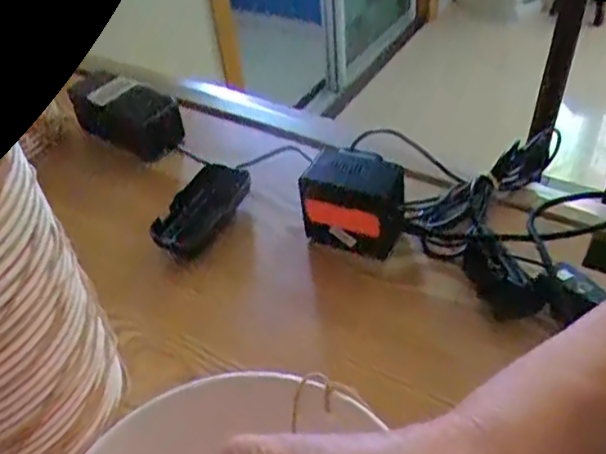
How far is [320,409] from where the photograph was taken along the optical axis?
309 mm

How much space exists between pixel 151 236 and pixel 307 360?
188 millimetres

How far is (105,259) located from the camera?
56.2 centimetres

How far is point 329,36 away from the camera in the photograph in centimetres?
237.9

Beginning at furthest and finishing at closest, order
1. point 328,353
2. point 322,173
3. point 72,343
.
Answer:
1. point 322,173
2. point 328,353
3. point 72,343

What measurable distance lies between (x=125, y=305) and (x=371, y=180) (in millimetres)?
227

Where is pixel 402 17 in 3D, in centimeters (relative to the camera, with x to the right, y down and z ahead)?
(39.7, -83.4, 254.9)

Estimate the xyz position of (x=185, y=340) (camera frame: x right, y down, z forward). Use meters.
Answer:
(-0.092, 0.090, 0.503)

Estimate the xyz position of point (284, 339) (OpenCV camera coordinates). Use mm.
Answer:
(-14, 86, 489)

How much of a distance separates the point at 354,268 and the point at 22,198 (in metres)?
0.287

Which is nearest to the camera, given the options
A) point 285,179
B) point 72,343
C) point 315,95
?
point 72,343

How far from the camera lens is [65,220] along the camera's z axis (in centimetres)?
61.0

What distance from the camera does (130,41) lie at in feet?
5.858

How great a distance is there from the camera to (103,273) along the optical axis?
1.815 ft

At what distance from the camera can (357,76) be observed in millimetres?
2617

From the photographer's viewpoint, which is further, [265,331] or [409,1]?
[409,1]

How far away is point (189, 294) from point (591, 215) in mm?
371

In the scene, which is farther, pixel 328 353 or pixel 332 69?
pixel 332 69

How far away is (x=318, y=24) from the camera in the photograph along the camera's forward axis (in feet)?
7.779

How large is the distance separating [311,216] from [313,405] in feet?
0.863

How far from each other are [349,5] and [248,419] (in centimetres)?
221.0

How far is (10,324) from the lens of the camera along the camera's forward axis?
33.8 centimetres

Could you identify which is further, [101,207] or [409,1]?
[409,1]
